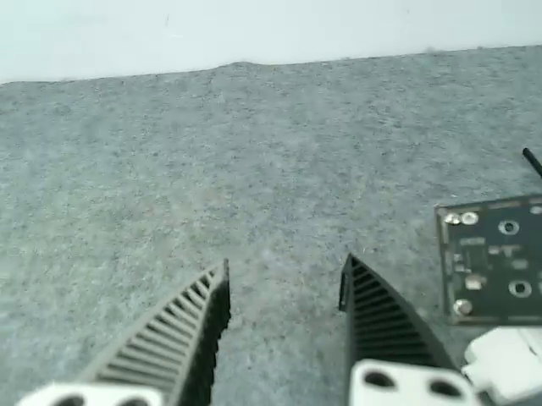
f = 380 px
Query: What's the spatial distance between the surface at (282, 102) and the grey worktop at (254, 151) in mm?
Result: Roughly 65 millimetres.
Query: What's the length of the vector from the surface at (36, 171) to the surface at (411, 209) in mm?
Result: Roughly 295 millimetres.
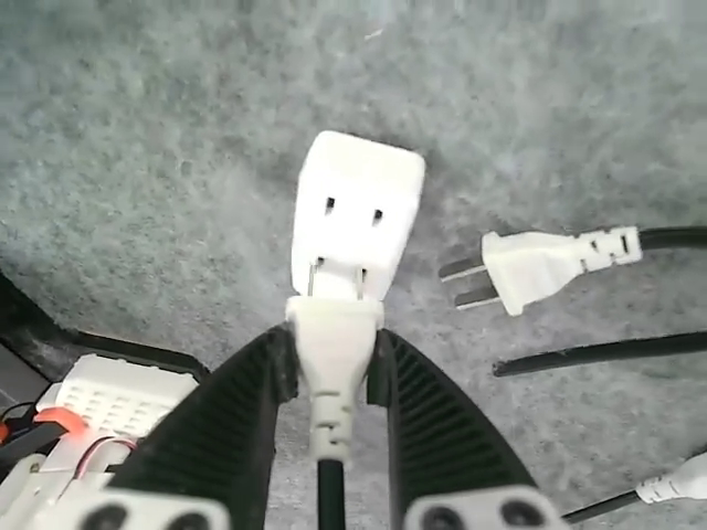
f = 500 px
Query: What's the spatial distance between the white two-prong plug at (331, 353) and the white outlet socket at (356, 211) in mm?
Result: Roughly 38 millimetres.
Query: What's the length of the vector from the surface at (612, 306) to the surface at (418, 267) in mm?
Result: Roughly 63 millimetres.
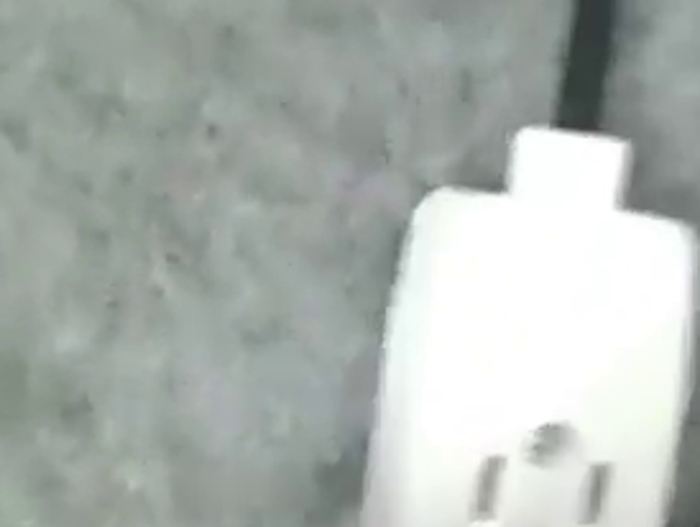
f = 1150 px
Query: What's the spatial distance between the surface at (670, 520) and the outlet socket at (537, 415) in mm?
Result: Roughly 34 millimetres.
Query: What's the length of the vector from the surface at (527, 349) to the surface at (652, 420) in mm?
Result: Roughly 16 millimetres.
